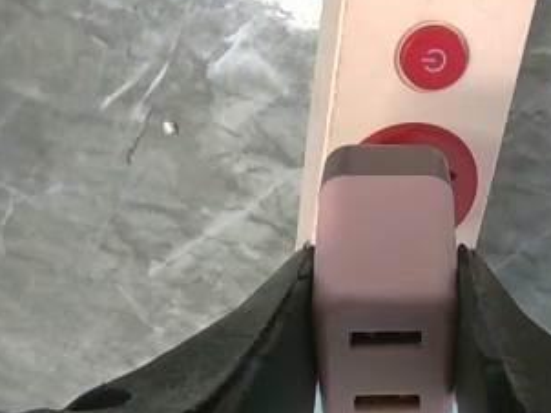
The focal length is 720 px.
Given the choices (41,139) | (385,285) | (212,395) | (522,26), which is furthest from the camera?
(41,139)

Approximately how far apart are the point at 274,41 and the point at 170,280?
10.0 cm

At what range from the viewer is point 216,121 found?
0.231 metres

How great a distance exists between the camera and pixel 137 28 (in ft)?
0.739

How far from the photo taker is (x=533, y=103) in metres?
0.194

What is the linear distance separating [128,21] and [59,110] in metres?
0.043

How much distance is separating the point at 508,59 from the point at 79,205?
0.164 meters

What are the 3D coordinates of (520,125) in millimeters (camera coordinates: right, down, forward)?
(70, -23, 198)

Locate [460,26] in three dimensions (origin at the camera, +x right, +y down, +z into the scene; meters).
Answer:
(0.042, -0.041, 0.157)

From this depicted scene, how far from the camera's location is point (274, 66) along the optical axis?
21.6 centimetres

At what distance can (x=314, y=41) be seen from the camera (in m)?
0.208

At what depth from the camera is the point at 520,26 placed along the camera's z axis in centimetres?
15.5

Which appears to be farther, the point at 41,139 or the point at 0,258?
the point at 0,258

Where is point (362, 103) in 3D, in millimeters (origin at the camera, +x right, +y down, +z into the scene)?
(21, -24, 169)

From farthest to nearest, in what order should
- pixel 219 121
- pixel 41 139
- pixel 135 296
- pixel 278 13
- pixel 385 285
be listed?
pixel 135 296 > pixel 41 139 > pixel 219 121 > pixel 278 13 > pixel 385 285

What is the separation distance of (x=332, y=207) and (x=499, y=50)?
0.191ft

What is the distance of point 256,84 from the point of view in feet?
0.724

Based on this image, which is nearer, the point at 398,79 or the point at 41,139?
the point at 398,79

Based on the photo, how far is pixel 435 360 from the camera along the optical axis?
0.411ft

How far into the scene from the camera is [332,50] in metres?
0.166

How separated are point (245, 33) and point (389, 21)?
6.5cm

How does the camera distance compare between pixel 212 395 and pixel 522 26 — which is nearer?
pixel 212 395
